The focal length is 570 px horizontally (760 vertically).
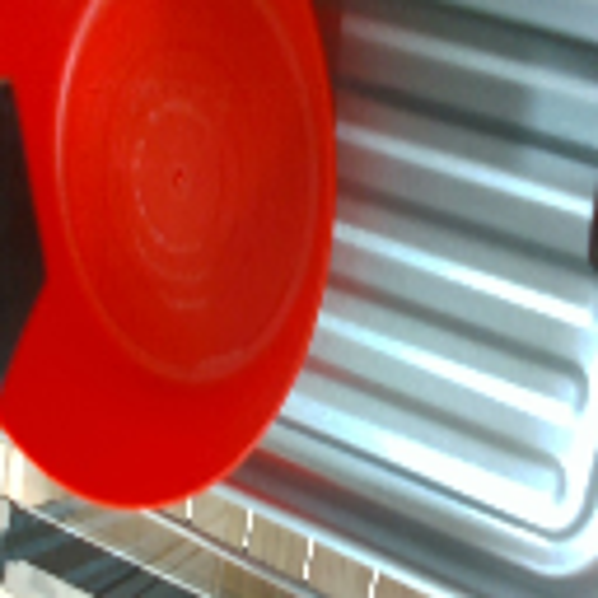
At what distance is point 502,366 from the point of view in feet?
0.851

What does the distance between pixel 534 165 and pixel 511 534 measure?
125mm

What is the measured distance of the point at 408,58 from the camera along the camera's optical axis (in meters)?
0.254

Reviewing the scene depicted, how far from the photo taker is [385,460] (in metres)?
0.279

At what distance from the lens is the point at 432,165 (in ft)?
0.841

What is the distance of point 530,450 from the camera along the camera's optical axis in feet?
0.852

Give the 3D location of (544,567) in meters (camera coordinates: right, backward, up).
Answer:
(0.111, -0.263, -0.092)

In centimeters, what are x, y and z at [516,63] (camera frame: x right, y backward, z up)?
(9.0, -24.3, 7.3)

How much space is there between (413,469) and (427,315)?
5.6 cm

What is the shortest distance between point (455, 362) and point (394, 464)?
48mm

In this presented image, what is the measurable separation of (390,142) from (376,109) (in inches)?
0.50

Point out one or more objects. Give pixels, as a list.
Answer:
- red bowl [165, 235]

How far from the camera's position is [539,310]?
254 millimetres

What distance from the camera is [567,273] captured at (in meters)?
0.249

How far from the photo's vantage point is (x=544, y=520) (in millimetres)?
262
